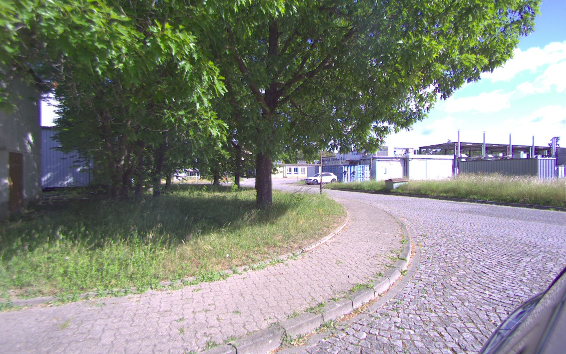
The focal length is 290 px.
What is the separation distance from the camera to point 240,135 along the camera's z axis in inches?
226

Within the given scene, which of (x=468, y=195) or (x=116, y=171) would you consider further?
(x=468, y=195)

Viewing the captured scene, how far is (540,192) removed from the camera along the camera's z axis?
14564 millimetres

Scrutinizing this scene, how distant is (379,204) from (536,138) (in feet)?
230

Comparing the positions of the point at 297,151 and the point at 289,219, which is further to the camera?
the point at 289,219

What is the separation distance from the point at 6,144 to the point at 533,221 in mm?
15942

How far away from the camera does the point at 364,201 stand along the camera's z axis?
49.3 feet

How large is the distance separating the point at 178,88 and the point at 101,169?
8.80m

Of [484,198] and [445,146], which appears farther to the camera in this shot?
[445,146]

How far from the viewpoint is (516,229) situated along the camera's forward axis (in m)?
7.74

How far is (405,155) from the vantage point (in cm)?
4575

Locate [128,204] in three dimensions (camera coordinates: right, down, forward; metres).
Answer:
(-5.16, 1.01, 10.05)

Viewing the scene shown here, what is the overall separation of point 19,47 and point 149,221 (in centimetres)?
504

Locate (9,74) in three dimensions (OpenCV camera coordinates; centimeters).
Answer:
(-258, -91, 280)

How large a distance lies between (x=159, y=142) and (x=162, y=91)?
4.33ft

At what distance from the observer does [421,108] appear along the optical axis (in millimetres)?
8711

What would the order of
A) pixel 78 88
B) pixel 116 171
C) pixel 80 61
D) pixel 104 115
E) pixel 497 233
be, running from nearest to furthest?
pixel 80 61, pixel 78 88, pixel 497 233, pixel 104 115, pixel 116 171

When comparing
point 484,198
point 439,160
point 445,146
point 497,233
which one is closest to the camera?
point 497,233

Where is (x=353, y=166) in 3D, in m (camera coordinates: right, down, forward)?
(10.80, -0.95, 42.35)

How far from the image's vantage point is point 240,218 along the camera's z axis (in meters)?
7.65

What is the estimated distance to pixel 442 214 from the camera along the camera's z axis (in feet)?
35.2

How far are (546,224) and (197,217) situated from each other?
32.0 ft

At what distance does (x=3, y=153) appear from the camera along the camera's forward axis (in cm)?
848
